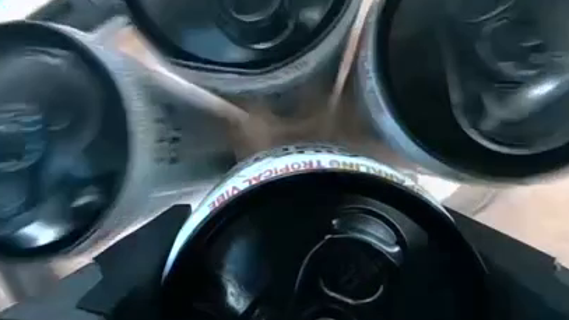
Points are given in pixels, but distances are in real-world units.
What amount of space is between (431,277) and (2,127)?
0.117m

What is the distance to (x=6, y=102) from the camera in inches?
4.85

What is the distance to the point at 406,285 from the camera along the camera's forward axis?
66 mm

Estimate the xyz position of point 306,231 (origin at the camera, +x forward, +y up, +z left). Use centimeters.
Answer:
(6.6, -1.0, -0.3)

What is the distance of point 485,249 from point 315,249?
0.092 ft

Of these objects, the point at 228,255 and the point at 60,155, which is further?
the point at 60,155

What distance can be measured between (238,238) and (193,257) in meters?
0.011

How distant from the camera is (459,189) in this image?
24.8cm

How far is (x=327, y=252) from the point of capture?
65 millimetres

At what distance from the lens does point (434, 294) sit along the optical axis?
0.235ft

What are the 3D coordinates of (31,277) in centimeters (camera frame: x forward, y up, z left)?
(25.2, -6.6, 14.3)

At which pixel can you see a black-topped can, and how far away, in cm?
(322, 278), 6.5 cm

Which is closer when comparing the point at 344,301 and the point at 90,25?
the point at 344,301

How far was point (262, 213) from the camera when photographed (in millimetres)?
66

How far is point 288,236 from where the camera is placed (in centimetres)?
6.6

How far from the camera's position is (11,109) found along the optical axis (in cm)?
12.3
